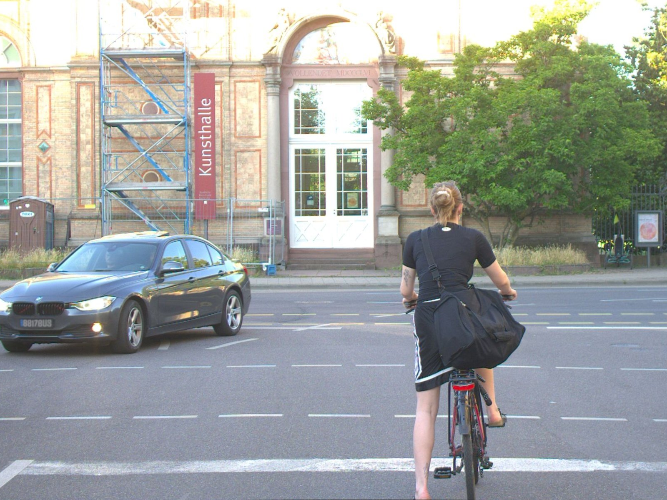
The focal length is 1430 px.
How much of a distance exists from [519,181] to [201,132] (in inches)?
385

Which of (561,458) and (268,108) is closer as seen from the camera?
(561,458)

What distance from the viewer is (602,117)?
40.0 meters

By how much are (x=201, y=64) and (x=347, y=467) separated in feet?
118

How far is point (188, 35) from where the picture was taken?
147 ft

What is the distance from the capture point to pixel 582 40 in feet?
136

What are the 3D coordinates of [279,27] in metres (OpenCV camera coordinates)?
(-1.69, -6.93, 44.79)

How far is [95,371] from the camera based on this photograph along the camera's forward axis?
606 inches

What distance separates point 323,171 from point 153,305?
27.9 m

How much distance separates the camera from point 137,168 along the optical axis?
42.7 meters

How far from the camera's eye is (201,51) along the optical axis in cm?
4405

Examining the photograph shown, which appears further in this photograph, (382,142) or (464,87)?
(382,142)

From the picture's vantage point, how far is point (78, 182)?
45.8 m

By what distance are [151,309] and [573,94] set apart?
1060 inches

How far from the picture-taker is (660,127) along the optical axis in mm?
47232

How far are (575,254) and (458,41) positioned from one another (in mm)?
7934

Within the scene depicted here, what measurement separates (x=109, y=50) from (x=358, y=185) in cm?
887

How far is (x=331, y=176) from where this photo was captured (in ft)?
148

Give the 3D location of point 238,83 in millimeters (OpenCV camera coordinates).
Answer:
(-2985, -5182, 44751)

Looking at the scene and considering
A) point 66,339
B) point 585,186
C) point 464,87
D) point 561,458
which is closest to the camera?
point 561,458

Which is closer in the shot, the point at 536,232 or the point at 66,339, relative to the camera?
the point at 66,339

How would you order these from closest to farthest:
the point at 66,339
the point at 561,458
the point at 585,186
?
the point at 561,458, the point at 66,339, the point at 585,186

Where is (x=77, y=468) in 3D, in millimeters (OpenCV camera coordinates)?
(-1637, 1385, 9159)
